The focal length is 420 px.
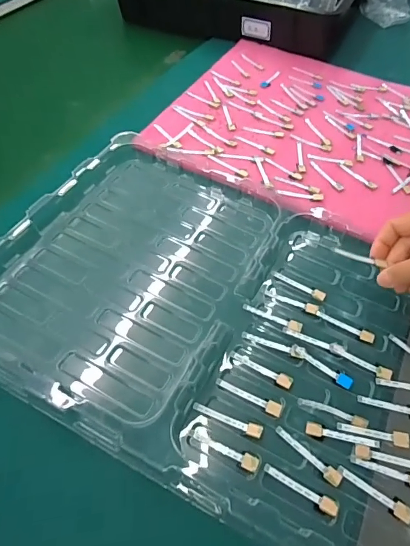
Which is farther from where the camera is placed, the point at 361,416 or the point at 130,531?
the point at 361,416

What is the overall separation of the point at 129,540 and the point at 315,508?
136 mm

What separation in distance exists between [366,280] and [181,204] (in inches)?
8.79

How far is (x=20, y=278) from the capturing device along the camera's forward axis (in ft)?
1.408

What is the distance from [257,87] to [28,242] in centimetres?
40.3

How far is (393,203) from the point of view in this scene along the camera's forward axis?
0.485m

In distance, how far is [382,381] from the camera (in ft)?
1.212

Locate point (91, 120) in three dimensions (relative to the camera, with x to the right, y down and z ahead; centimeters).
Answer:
(-16.4, -22.3, 61.1)

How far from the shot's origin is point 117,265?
1.451ft

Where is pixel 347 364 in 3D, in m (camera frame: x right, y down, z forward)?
(0.131, 0.084, 0.379)

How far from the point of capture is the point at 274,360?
381 mm

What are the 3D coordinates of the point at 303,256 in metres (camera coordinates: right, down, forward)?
(0.107, -0.018, 0.443)

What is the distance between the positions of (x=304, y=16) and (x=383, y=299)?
48.5 cm

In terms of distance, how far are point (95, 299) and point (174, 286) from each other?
77 mm

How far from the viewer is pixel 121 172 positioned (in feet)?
1.662

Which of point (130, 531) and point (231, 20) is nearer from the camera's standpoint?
point (130, 531)

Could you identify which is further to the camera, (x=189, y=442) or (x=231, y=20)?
(x=231, y=20)

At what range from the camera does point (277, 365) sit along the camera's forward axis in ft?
1.243

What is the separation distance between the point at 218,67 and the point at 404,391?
540 millimetres

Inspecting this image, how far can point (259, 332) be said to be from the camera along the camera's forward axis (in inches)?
15.58

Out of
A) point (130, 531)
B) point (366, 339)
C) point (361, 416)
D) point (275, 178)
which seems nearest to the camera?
point (130, 531)

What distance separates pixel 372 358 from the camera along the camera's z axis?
0.384 m

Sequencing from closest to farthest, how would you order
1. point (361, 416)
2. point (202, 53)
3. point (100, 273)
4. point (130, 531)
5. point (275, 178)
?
1. point (130, 531)
2. point (361, 416)
3. point (100, 273)
4. point (275, 178)
5. point (202, 53)
